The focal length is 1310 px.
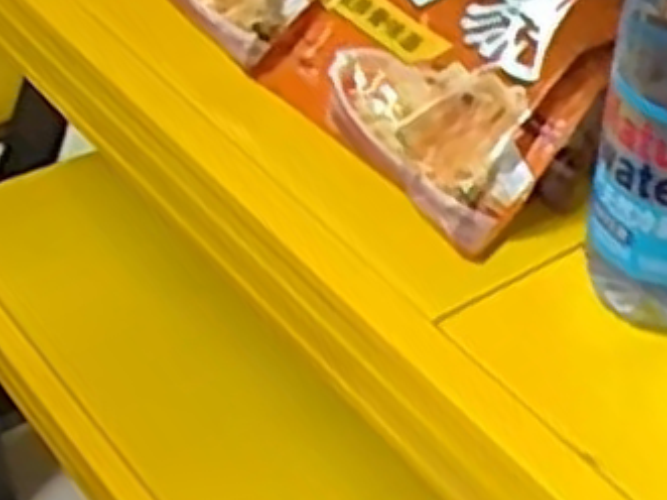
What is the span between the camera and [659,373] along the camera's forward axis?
50.3 cm

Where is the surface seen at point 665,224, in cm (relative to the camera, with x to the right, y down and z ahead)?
(12.2, -0.9, 46.8)

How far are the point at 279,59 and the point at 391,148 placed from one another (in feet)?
0.293

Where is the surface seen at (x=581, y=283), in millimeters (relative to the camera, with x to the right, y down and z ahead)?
(101, 14, 523)

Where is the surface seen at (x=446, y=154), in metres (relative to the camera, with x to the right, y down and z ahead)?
(0.048, -0.041, 0.552)

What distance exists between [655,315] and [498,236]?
7.4 centimetres

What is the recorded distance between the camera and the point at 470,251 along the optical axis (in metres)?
0.540

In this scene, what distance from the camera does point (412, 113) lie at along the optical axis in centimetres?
56.4

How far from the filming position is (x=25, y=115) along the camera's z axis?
3.968 feet

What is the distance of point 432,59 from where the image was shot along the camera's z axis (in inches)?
22.50

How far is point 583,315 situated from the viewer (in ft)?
1.701

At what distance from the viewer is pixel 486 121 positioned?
0.547m

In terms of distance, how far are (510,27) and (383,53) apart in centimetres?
6.2

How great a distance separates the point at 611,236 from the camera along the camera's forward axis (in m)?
0.488

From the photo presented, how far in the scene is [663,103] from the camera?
0.441 m
